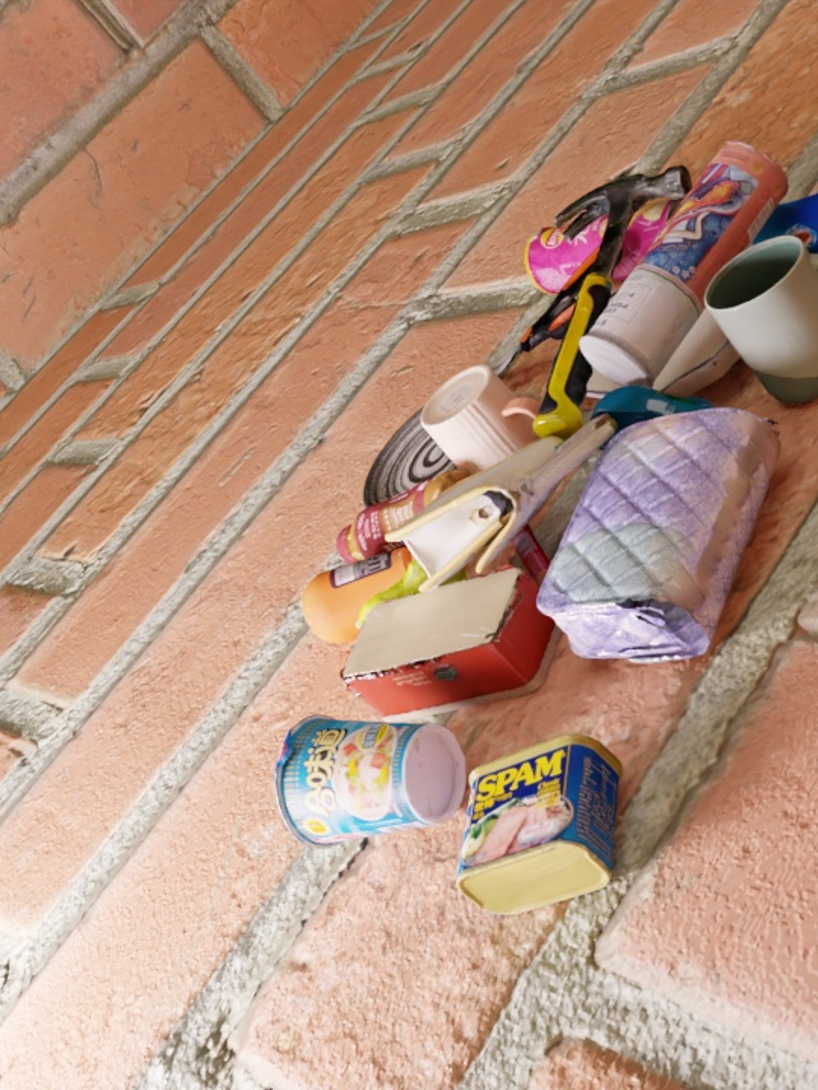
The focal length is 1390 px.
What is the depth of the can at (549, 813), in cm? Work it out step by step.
Edge pixels: (540, 742), (540, 907)
Physical size parallel to the image plane ≈ 10.3 cm
Apparent size = 907 − 742 = 165 px
Depth = focal length × physical size ÷ apparent size = 1390 × 10.3 ÷ 165 = 86.8 cm
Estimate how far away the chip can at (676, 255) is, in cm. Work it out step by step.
Edge pixels: (761, 154), (595, 394)
Physical size parallel to the image plane ≈ 24.1 cm
Apparent size = √((761 − 595)² + (394 − 154)²) = 292 px
Depth = focal length × physical size ÷ apparent size = 1390 × 24.1 ÷ 292 = 114.7 cm
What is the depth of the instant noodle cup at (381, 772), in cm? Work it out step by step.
Edge pixels: (273, 780), (465, 780)
Physical size parallel to the image plane ≈ 13.7 cm
Apparent size = 465 − 273 = 192 px
Depth = focal length × physical size ÷ apparent size = 1390 × 13.7 ÷ 192 = 99.2 cm
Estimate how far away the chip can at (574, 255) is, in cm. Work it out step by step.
Edge pixels: (524, 252), (670, 216)
Physical size parallel to the image plane ≈ 15.1 cm
Apparent size = √((670 − 524)² + (252 − 216)²) = 150 px
Depth = focal length × physical size ÷ apparent size = 1390 × 15.1 ÷ 150 = 139.9 cm
